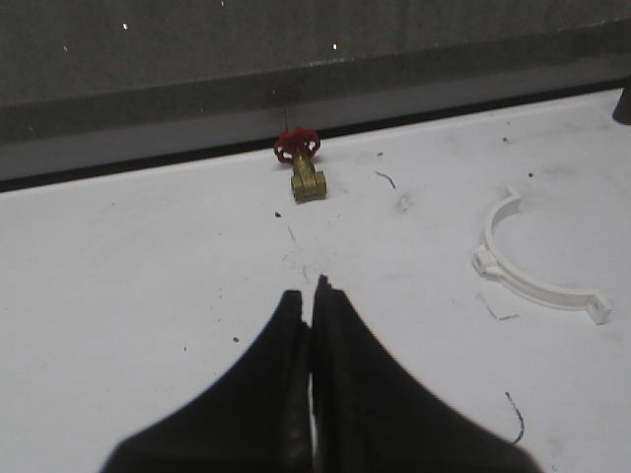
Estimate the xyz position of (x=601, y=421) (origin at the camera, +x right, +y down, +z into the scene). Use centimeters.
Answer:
(19.2, 13.9, 32.7)

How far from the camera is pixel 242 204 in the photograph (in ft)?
1.636

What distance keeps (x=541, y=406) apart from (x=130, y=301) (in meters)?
0.327

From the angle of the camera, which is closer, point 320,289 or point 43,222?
point 320,289

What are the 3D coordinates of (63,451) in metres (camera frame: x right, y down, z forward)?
(-0.168, 0.158, 0.324)

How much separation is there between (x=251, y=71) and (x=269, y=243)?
0.603 ft

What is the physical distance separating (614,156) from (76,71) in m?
0.584

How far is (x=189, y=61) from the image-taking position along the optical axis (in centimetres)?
52.1

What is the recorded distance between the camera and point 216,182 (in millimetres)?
525

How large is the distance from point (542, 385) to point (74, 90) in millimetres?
490

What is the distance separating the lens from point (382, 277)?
423 millimetres

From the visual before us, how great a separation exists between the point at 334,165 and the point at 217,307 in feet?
0.713

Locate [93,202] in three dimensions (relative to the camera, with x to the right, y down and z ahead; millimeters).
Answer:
(-232, -13, 506)

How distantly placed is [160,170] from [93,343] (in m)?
0.218

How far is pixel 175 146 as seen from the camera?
54.4 centimetres

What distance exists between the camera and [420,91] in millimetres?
566

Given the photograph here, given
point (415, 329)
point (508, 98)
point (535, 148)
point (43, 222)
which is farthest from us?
point (508, 98)

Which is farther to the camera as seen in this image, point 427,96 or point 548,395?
point 427,96

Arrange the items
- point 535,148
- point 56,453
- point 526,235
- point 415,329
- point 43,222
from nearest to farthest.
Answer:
point 56,453 → point 415,329 → point 526,235 → point 43,222 → point 535,148

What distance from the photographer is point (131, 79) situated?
1.629 feet

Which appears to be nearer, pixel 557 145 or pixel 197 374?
pixel 197 374

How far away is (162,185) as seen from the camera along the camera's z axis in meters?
0.523

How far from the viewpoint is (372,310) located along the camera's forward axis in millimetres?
397
